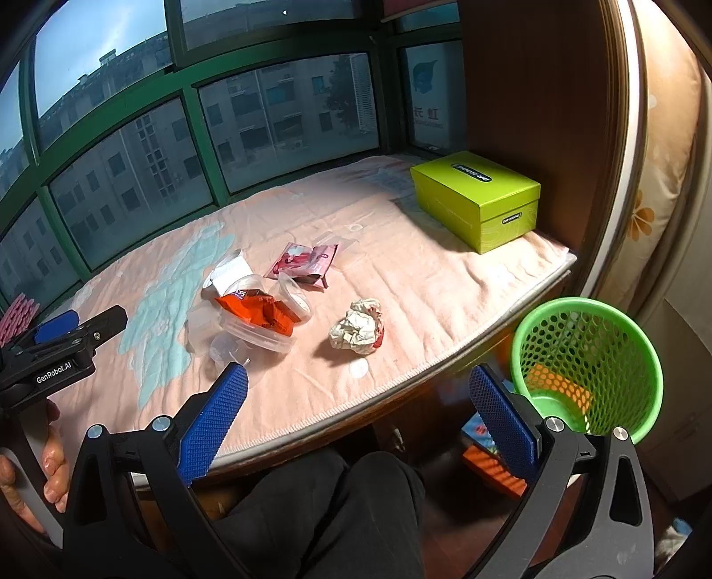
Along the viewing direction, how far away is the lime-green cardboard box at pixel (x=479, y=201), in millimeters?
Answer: 340 millimeters
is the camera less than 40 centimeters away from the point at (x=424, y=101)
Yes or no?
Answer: no
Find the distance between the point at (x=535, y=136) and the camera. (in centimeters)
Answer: 33.4 centimeters
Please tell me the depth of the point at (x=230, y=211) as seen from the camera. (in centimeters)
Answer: 70.1 centimeters
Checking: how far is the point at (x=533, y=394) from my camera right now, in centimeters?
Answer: 46.1 centimeters
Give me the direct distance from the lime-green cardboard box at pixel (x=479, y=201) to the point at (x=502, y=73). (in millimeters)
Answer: 264 millimeters
